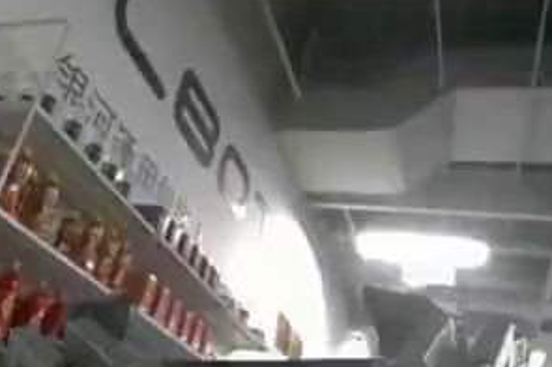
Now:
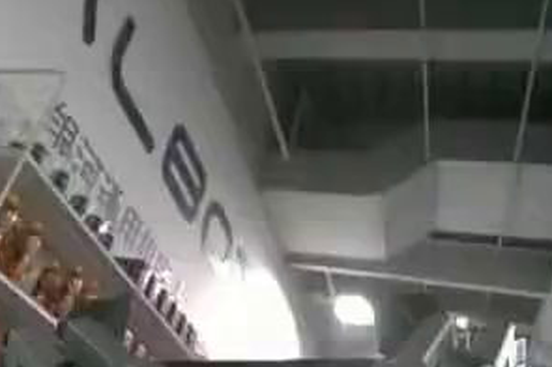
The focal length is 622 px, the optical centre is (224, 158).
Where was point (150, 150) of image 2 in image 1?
[162, 96]
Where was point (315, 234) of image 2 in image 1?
[332, 172]
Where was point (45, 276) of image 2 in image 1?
[66, 226]
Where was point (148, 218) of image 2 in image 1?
[164, 164]
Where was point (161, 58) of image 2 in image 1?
[166, 2]
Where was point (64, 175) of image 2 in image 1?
[76, 125]
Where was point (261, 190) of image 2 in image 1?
[275, 130]
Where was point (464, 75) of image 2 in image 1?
[478, 0]
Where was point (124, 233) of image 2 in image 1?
[141, 180]
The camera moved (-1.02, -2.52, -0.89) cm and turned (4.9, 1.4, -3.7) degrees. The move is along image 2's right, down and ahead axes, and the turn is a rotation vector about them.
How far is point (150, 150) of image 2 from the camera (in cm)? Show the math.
Same point in image 1: (162, 96)
Lens distortion: small
Without the rotation = (162, 96) rotated by (-4.9, -1.4, 3.7) degrees = (149, 145)
Disparity in y = 145 − 150 = -5 px, too small to triangulate
Estimated depth ≈ 342.3 cm
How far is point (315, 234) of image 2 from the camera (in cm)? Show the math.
Same point in image 1: (332, 172)
Lens distortion: small
Without the rotation = (332, 172) rotated by (-4.9, -1.4, 3.7) degrees = (314, 232)
Disparity in y = 232 − 234 = -2 px, too small to triangulate
Estimated depth ≈ 563.3 cm
